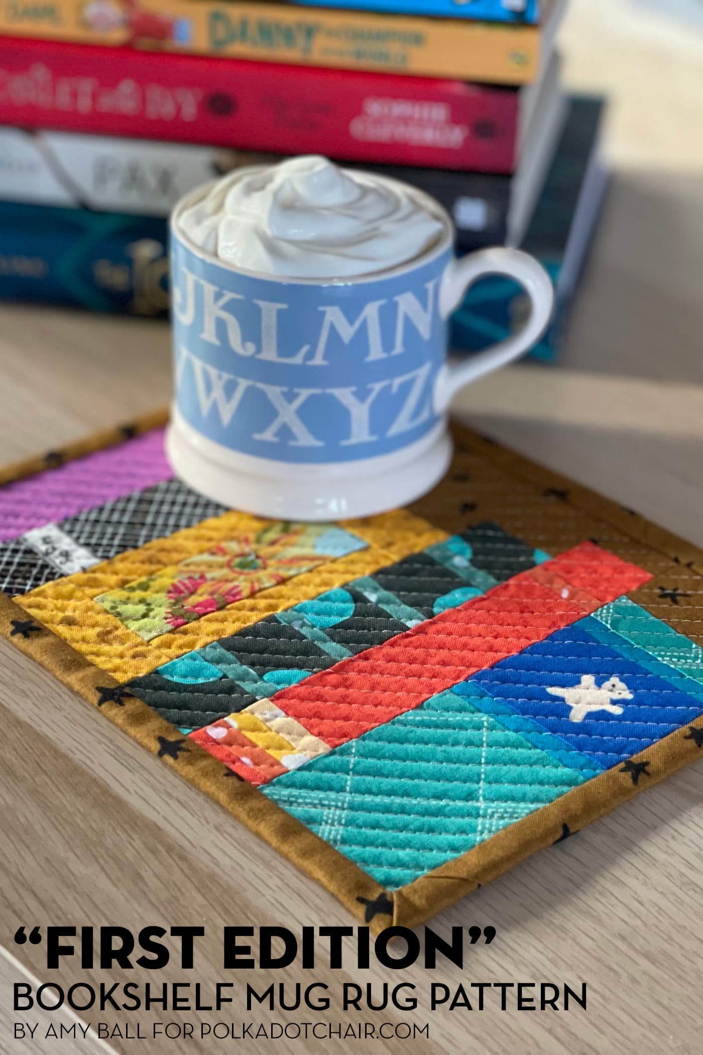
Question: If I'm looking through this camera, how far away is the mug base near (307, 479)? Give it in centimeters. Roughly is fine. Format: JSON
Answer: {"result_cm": 58}

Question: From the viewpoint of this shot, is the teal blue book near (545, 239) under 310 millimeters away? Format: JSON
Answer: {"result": false}

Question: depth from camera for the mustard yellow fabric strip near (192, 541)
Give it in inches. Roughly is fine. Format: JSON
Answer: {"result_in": 22}

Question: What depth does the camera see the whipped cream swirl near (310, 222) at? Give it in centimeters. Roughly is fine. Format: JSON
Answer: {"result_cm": 55}

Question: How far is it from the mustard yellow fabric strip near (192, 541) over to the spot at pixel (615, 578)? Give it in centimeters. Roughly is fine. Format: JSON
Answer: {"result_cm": 13}

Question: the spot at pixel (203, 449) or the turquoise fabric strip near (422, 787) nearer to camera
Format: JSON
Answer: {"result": "turquoise fabric strip near (422, 787)"}

